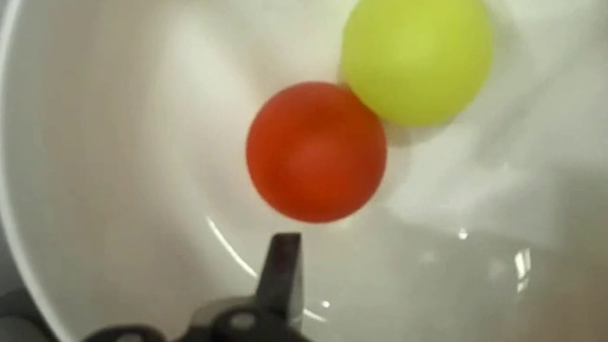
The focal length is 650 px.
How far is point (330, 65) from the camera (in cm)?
19.9
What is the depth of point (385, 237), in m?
0.217
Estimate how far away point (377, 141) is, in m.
0.182
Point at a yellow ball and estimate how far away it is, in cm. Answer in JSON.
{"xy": [417, 49], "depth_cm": 16.9}
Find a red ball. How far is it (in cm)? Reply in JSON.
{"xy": [317, 152], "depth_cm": 17.3}
